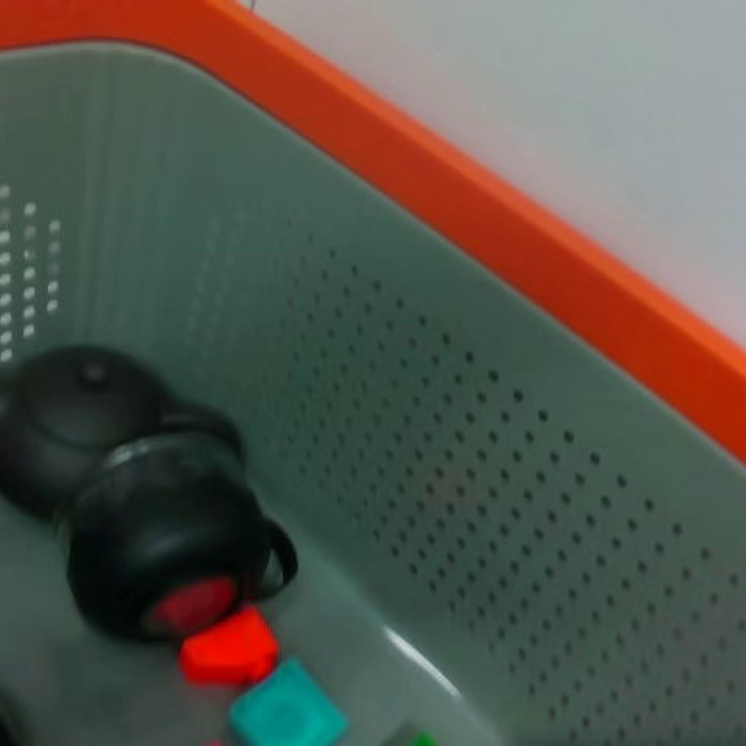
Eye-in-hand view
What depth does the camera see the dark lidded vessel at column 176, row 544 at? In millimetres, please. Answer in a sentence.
The depth of the dark lidded vessel at column 176, row 544 is 317 millimetres.
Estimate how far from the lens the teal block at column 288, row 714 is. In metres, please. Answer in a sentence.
The teal block at column 288, row 714 has a depth from the camera of 0.355 metres.
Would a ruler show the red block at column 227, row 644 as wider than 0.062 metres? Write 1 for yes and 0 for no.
0
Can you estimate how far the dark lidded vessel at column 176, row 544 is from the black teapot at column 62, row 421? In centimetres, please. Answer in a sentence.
The direct distance between the black teapot at column 62, row 421 and the dark lidded vessel at column 176, row 544 works out to 7.7 centimetres.
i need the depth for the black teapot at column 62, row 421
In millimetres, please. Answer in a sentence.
The camera is separated from the black teapot at column 62, row 421 by 361 millimetres.
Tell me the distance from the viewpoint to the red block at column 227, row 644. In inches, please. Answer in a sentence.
Relative to the camera, the red block at column 227, row 644 sits at a depth of 14.2 inches.
